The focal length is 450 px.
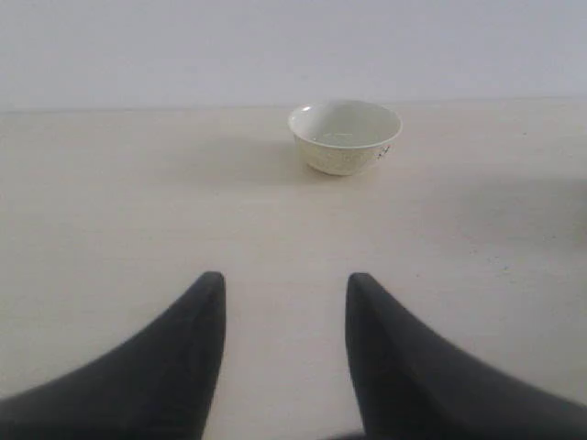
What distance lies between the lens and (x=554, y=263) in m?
0.39

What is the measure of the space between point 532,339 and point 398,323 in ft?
0.94

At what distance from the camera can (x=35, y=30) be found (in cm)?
59.4

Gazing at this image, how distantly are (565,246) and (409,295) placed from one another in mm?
160

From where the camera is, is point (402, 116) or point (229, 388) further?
point (402, 116)

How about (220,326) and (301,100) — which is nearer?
(220,326)

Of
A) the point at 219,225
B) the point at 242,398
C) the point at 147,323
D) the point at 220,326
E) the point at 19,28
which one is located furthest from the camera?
the point at 19,28

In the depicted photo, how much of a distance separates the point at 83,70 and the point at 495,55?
583 mm

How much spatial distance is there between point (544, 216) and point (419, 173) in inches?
5.14

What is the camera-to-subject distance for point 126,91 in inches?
25.69

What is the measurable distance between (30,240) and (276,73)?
1.266 ft

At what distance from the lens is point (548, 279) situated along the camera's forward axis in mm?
372

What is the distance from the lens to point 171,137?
59.7cm

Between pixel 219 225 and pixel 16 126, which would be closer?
pixel 219 225

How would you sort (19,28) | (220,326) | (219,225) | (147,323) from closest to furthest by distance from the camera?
(220,326) → (147,323) → (219,225) → (19,28)

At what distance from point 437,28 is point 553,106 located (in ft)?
0.69

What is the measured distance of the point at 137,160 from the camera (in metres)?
0.55

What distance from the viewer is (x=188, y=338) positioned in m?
0.08

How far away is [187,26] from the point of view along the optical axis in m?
0.60

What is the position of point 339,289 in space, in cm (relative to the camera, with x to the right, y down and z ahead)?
(3.9, 7.2, 36.5)

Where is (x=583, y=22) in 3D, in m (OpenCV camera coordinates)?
(0.407, -0.247, 0.635)

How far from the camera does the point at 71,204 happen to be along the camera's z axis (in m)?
0.47

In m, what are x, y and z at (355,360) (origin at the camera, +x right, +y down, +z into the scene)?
(0.015, 0.038, 0.108)
